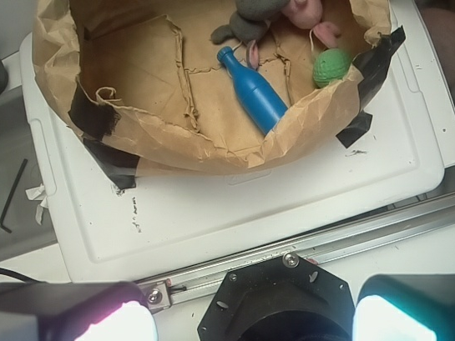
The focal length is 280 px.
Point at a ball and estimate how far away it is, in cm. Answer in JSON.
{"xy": [331, 66], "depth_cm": 25.9}
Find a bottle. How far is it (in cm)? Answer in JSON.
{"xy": [252, 89], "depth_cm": 26.9}
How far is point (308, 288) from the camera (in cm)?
27.4
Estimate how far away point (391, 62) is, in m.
0.30
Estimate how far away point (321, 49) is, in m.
0.29
